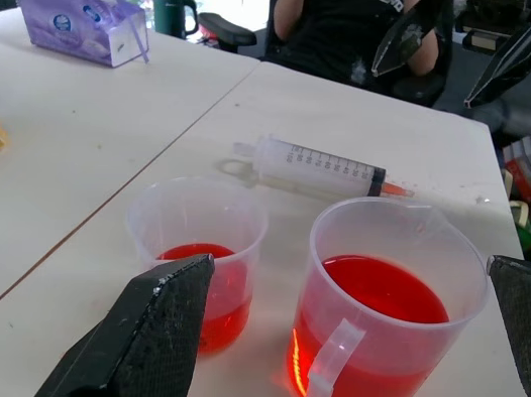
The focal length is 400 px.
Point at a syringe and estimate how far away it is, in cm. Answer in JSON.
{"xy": [319, 166], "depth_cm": 39.1}
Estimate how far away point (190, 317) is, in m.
0.08
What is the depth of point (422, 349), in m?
0.18
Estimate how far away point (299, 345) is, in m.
0.22
